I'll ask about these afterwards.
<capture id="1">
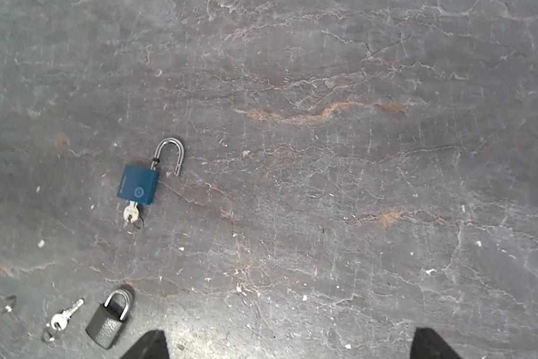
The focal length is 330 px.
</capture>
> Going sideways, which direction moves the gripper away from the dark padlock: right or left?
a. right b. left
a.
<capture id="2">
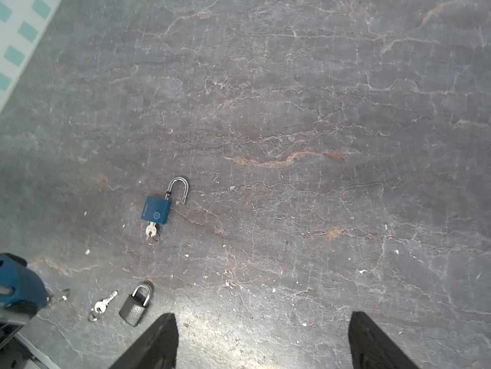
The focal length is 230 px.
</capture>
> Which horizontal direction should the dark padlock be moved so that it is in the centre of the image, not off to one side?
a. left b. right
b.
